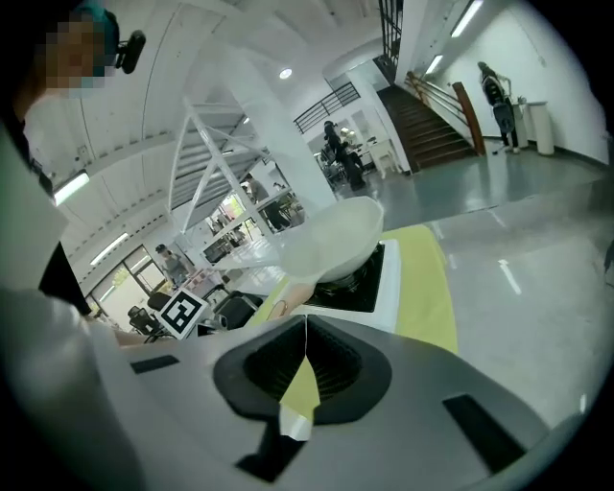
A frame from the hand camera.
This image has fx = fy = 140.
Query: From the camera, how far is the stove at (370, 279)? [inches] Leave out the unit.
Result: 12
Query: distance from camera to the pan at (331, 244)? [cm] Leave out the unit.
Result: 47
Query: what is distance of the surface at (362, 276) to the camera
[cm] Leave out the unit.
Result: 34
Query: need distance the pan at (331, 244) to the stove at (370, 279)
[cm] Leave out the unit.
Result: 19
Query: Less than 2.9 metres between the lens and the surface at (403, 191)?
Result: Yes
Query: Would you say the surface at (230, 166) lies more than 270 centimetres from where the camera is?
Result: No
